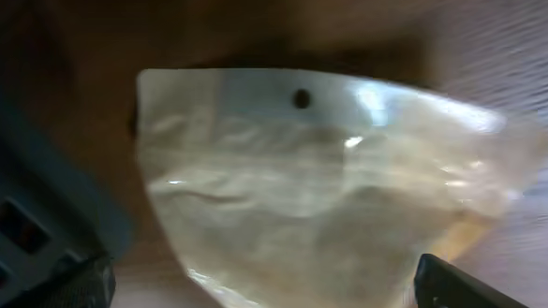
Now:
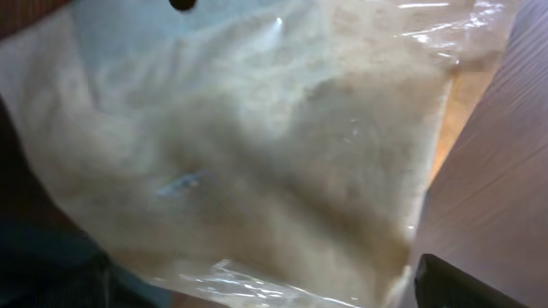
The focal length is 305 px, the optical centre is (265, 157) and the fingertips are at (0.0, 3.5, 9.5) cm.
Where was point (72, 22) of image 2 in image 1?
[220, 80]
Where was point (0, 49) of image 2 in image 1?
[156, 70]
